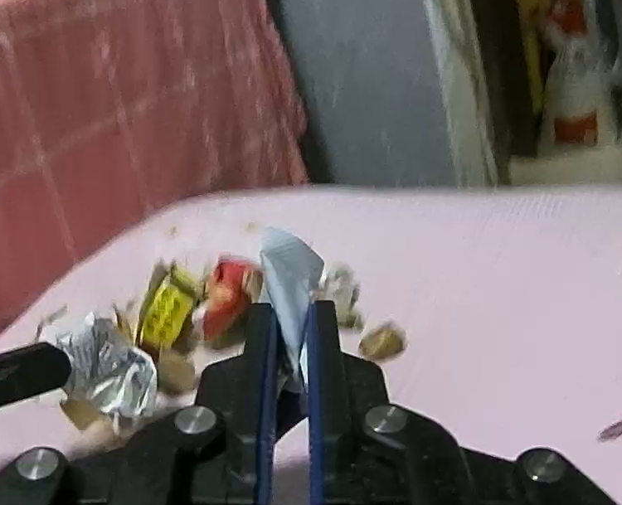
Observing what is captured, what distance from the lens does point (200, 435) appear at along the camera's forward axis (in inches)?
2.97

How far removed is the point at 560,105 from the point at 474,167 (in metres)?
0.90

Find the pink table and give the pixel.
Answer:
(506,264)

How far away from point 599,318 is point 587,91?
1.42m

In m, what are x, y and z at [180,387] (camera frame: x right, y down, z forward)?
(-0.061, 0.065, 0.231)

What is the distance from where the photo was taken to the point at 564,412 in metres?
0.17

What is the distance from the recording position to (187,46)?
51.8cm

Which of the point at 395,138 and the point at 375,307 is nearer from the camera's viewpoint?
the point at 375,307

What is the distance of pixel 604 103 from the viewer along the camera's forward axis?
1333mm

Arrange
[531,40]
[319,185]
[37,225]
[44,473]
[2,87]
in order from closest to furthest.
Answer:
[44,473] < [2,87] < [37,225] < [319,185] < [531,40]

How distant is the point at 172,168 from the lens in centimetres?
52.4

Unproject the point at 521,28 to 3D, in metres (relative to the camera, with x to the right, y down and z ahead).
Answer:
(0.637, -0.648, 1.321)

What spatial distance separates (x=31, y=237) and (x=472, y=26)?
610 millimetres

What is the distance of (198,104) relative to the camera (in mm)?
543

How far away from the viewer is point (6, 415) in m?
0.25

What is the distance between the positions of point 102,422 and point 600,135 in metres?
1.58

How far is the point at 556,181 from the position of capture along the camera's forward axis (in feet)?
4.28

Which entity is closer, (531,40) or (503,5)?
(503,5)
